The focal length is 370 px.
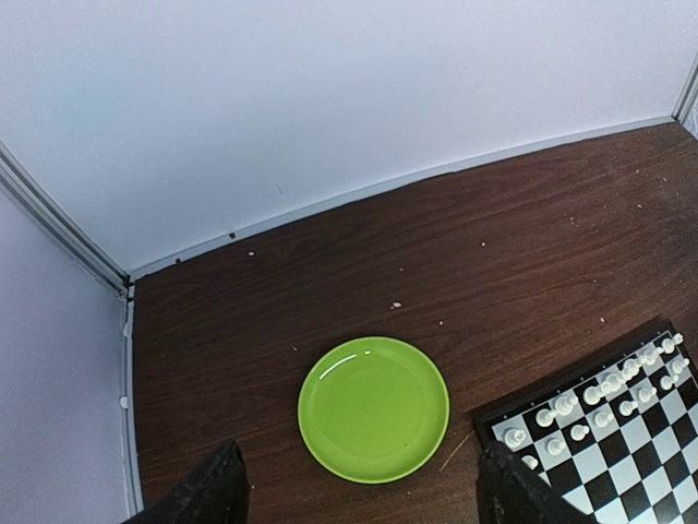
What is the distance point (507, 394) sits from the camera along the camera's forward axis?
1.142 feet

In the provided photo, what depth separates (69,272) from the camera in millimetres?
415

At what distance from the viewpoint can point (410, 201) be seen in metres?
0.505

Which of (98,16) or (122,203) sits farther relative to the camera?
(122,203)

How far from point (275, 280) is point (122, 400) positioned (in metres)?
0.293

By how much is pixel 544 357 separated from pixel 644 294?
17.6 centimetres

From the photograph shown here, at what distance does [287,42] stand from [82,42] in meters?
0.225

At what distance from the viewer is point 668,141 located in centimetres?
51.4

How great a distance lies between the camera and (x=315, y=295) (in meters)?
0.446

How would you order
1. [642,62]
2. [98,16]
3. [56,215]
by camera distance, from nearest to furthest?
[98,16] < [56,215] < [642,62]

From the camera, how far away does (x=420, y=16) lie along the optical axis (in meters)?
0.347

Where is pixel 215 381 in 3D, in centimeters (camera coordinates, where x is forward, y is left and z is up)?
(40.2, 17.0, -12.9)

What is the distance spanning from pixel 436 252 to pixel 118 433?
498 mm

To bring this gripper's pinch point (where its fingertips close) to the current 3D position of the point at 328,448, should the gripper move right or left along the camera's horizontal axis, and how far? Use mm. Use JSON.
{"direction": "left", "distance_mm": 31}

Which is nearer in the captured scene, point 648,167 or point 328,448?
point 328,448

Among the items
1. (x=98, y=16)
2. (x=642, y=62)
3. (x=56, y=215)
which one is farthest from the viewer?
(x=642, y=62)

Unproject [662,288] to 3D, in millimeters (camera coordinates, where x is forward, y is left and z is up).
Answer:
(372, -403, -21)

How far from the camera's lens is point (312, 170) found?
49.3 cm

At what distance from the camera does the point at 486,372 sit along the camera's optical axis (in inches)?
14.34

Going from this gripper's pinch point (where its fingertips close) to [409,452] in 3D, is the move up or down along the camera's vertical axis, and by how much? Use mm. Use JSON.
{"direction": "down", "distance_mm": 122}

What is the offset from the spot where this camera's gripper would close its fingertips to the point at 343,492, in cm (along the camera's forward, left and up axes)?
(22.6, 1.7, -16.5)

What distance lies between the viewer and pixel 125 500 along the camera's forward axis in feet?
1.127

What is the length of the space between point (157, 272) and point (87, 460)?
0.295 metres

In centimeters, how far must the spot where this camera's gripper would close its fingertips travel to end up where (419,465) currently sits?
25.7

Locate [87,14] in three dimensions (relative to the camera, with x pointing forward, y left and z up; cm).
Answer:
(23.2, 26.9, 25.6)

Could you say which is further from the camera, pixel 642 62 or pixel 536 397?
pixel 642 62

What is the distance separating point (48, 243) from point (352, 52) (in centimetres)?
47.1
